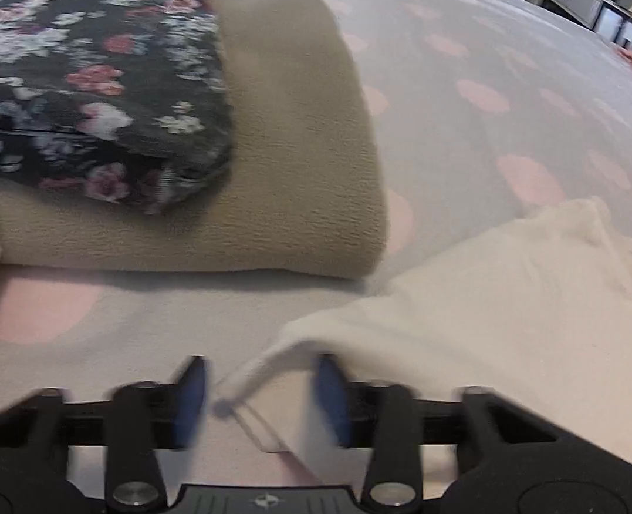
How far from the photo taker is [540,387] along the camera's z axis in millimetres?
204

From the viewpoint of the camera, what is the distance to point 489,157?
340 mm

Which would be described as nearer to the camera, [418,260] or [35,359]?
[35,359]

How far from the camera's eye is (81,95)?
14.3 centimetres

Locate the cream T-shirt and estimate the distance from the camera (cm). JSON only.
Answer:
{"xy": [526, 315], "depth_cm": 23.4}

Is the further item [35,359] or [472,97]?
[472,97]

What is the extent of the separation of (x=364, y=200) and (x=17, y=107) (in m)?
0.152

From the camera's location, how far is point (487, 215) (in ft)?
0.939

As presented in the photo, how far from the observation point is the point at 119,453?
0.066 metres

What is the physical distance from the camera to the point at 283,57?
0.230 metres

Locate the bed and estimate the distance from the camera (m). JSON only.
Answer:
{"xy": [467, 63], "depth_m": 0.489}

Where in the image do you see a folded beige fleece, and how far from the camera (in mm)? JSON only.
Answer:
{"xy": [297, 162], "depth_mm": 196}

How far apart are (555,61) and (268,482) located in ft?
2.647

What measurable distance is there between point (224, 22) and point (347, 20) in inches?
12.19

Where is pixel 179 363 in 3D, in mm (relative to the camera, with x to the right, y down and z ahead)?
(-56, 44, 171)

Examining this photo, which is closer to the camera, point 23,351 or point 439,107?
point 23,351

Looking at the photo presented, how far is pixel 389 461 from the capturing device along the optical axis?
6.9 centimetres

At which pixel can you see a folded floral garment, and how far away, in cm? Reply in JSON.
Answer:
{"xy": [46, 63], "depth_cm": 15.8}

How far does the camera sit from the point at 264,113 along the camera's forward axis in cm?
20.6

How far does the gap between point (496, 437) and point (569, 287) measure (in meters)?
0.231

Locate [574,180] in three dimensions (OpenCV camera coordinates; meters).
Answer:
(0.248, -0.072, 0.362)
